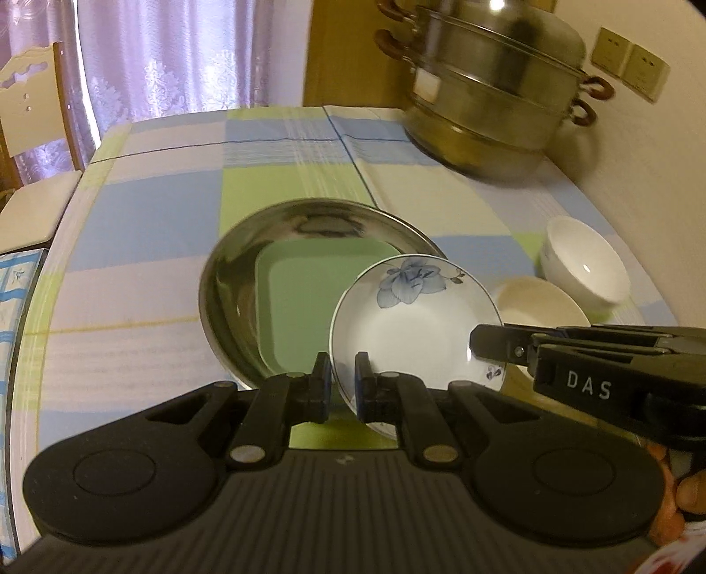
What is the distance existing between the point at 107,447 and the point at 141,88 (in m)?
1.541

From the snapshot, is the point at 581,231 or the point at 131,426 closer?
the point at 131,426

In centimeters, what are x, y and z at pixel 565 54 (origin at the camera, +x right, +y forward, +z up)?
(30.2, 29.2, 30.8)

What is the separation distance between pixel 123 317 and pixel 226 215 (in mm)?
155

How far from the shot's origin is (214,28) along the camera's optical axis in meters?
0.961

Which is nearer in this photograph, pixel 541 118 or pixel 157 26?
pixel 541 118

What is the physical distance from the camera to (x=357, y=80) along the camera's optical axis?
52.7cm

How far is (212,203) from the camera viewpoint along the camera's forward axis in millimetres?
345

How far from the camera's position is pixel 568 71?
0.299 meters

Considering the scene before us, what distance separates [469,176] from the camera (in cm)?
46.2

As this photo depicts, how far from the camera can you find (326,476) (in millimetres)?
54

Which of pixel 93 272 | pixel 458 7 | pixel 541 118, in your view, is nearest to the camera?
pixel 93 272

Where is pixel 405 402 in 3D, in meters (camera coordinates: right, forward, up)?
(0.017, 0.086, -0.034)

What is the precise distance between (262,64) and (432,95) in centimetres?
106.6

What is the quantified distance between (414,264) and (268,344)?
128mm

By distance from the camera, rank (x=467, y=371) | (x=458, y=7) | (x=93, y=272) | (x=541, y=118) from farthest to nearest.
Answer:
(x=541, y=118)
(x=458, y=7)
(x=93, y=272)
(x=467, y=371)

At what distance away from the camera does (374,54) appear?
0.490 m

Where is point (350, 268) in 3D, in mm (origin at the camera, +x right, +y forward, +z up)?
(5, 310, 11)

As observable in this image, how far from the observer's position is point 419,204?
1.300 feet

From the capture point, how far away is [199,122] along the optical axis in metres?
0.467

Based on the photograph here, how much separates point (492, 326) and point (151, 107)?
1545mm

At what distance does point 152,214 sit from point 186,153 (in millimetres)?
134
